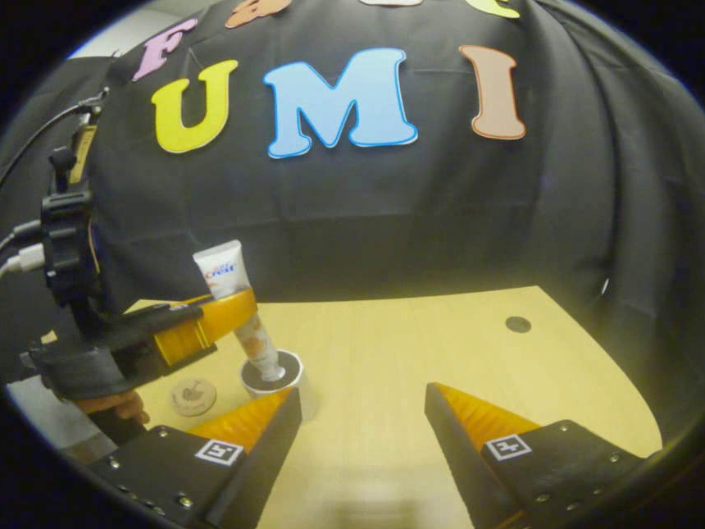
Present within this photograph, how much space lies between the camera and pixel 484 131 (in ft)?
1.506

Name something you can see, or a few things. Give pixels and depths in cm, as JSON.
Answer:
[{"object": "pale wooden desktop", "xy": [410, 361], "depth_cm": 38.2}, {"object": "round wooden coaster", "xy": [193, 396], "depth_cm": 30.5}, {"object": "small white cup", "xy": [271, 374], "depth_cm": 25.7}]

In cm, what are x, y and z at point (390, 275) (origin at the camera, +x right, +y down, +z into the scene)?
(9.8, 3.1, 66.7)

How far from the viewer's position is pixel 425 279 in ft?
2.182

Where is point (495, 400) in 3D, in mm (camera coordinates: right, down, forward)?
(193, 210, 273)

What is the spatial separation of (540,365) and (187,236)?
89.5 cm

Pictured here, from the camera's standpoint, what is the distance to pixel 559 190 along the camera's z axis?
19.45 inches

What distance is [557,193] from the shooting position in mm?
499

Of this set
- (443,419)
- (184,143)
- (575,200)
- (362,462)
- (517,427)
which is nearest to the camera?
(517,427)

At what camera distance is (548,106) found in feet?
1.324

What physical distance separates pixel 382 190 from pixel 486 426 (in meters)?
0.566

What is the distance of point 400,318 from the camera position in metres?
0.497

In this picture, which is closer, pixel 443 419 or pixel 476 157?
pixel 443 419

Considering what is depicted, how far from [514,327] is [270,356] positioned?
16.62 inches

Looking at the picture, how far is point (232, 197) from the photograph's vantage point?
609mm

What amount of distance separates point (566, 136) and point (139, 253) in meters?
1.326

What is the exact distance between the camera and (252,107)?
1.680ft

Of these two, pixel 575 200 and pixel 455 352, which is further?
pixel 575 200
